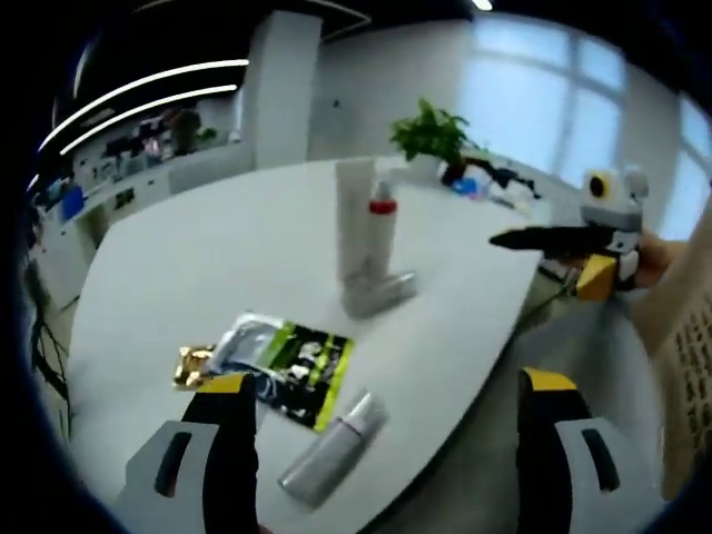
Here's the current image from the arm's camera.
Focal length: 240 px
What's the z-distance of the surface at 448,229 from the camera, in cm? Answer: 58 cm
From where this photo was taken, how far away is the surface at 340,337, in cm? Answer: 27 cm
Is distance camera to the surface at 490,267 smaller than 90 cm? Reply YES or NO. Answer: YES
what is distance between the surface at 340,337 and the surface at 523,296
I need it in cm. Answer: 34 cm
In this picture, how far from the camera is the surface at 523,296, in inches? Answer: 15 in
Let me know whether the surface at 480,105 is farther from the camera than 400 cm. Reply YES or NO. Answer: NO
